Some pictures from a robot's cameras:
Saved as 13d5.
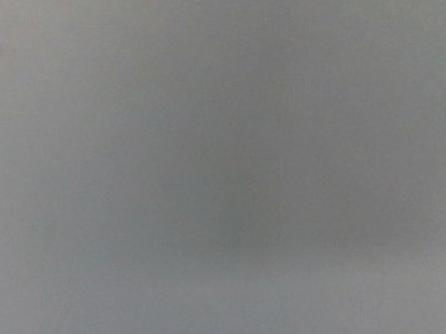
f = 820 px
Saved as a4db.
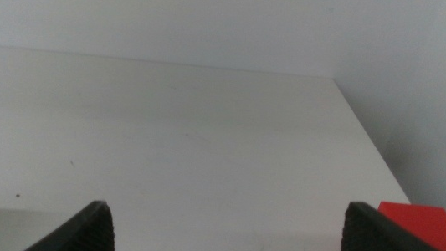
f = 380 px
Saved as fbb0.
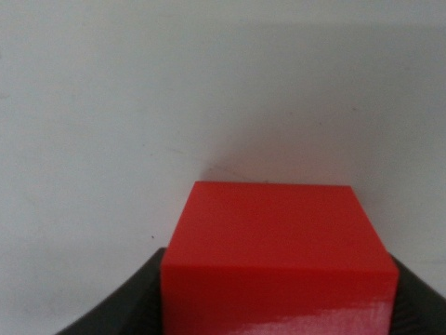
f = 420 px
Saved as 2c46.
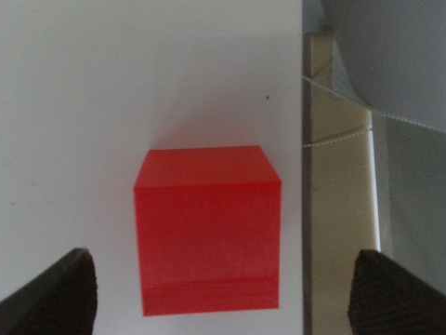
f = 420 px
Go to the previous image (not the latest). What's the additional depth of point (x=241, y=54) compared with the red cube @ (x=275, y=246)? 23 mm
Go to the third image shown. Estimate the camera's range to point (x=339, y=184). 132 mm
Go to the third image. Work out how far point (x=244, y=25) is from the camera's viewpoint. 117 mm
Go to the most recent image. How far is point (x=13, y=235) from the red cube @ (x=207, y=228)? 103 mm
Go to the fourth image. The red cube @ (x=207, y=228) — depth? 144 mm
